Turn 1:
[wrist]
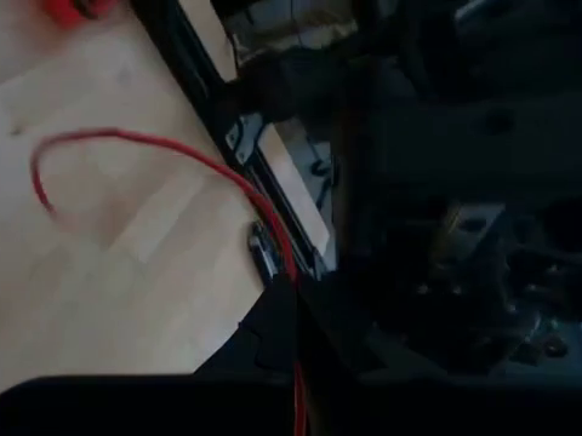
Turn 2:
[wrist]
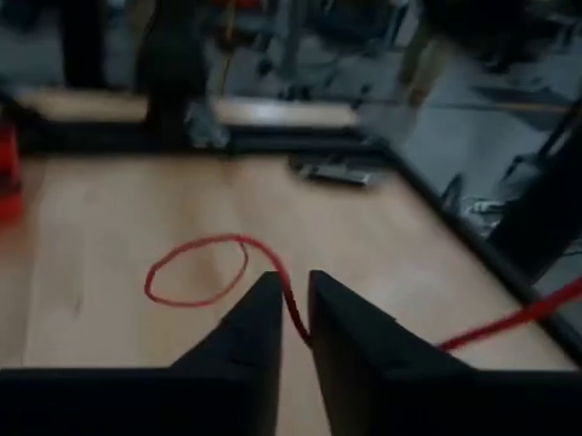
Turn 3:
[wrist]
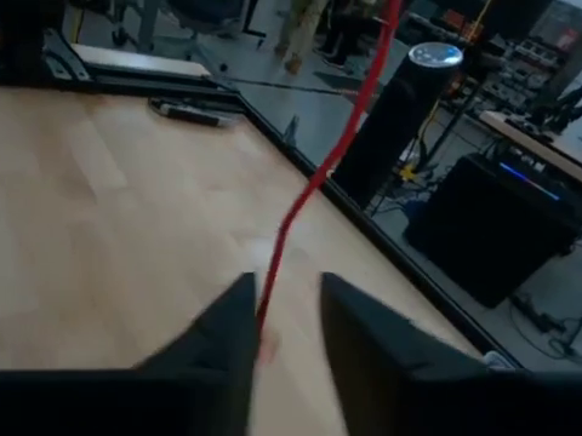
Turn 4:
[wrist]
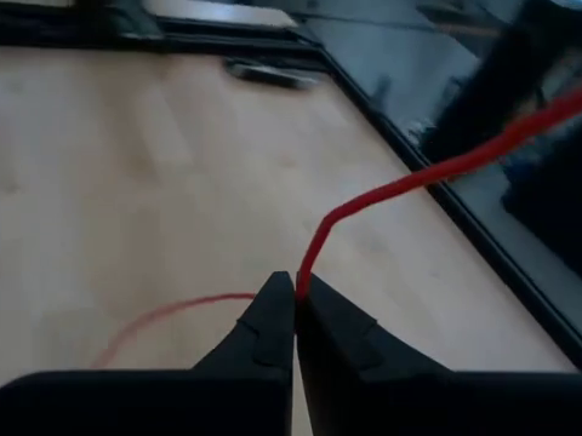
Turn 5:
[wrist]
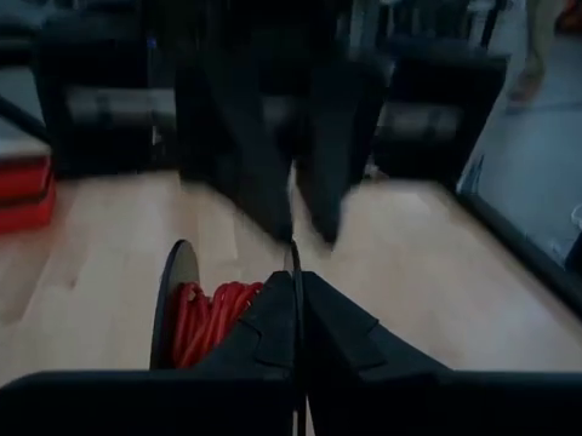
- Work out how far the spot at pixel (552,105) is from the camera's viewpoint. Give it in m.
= 3.224
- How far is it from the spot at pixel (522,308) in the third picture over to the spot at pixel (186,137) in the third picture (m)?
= 2.265
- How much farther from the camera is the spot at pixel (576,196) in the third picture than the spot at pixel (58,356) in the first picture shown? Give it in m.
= 1.838
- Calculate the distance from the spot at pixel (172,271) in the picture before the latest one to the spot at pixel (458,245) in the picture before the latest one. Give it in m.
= 0.345
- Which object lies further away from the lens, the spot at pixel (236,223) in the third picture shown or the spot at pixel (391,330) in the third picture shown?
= spot at pixel (236,223) in the third picture shown
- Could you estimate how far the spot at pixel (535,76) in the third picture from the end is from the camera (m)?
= 4.351
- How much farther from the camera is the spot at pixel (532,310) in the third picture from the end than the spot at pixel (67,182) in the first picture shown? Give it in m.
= 1.882
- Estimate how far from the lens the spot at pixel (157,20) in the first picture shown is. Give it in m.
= 0.490
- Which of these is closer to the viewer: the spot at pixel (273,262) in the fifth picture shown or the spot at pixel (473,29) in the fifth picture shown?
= spot at pixel (273,262) in the fifth picture shown
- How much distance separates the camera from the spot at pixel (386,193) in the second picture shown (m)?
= 0.616
